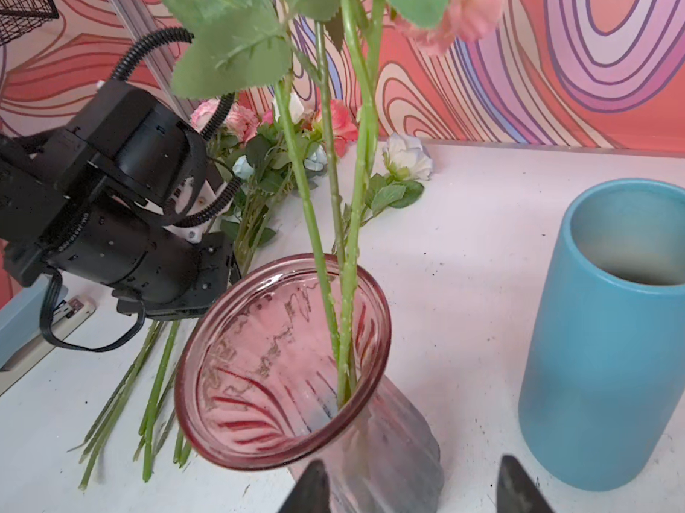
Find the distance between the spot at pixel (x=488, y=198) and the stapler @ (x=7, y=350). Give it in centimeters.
59.8cm
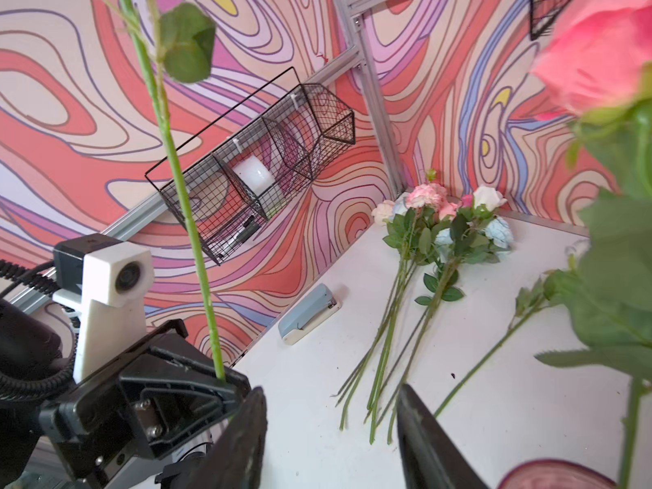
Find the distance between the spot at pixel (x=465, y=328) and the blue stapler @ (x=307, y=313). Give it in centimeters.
31.5cm
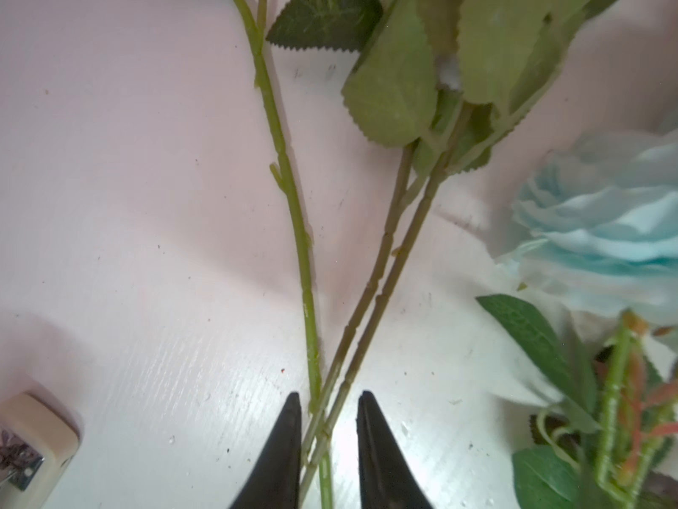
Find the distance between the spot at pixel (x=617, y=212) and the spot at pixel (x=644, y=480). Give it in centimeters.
10.9cm
